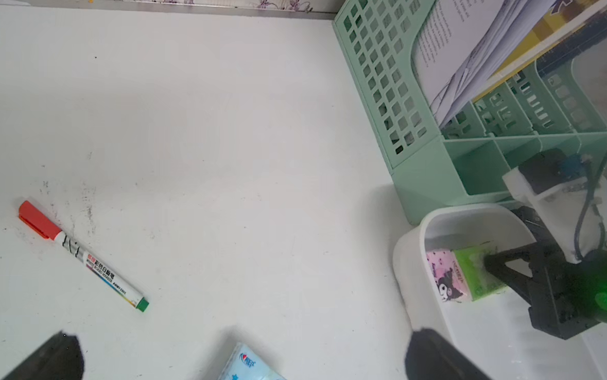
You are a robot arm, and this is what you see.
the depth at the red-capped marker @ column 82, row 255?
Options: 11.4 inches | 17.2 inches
11.4 inches
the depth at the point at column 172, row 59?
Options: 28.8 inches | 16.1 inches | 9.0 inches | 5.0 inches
16.1 inches
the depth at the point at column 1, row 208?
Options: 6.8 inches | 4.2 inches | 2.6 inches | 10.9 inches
10.9 inches
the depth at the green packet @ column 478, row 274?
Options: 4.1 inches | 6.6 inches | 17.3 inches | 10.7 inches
17.3 inches
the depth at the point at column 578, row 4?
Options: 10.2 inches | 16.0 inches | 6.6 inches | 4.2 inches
16.0 inches
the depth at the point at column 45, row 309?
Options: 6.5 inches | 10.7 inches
10.7 inches
